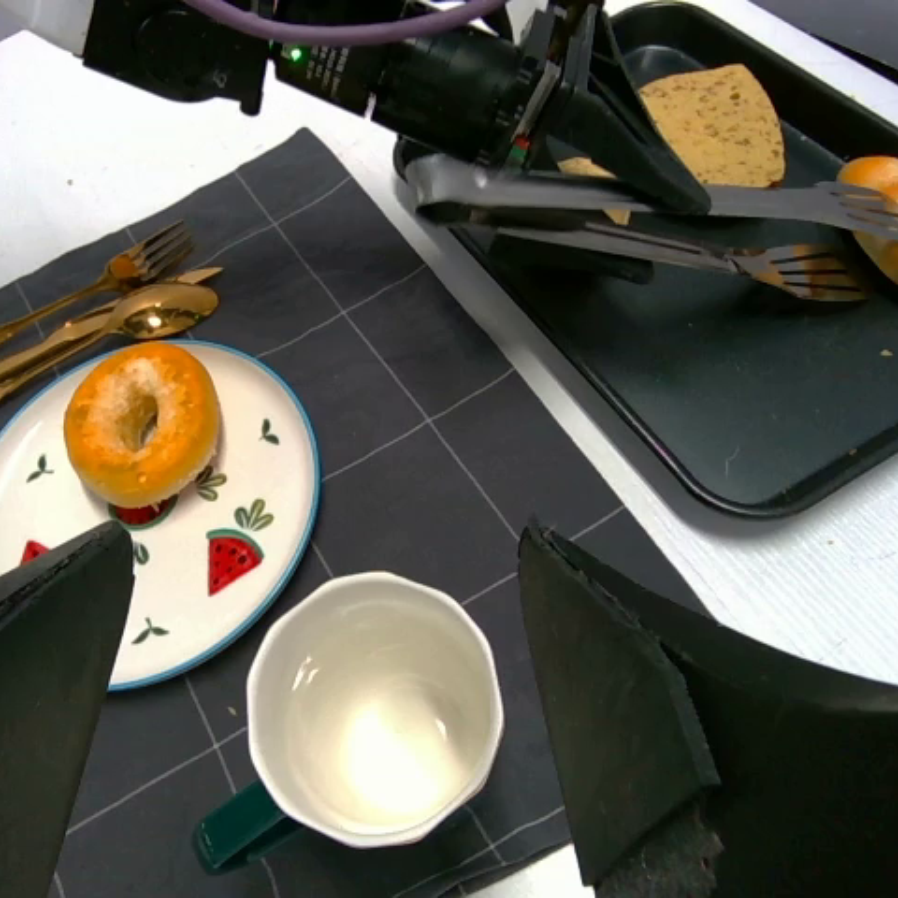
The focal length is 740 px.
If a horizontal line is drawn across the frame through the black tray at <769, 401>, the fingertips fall below it.
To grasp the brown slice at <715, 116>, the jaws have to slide right.
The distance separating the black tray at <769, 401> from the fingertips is 31.7 cm.
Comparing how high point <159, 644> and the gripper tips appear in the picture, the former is lower.
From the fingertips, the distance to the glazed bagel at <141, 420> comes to 28.1 cm.
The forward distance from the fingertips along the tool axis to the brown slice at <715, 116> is 36.2 cm.
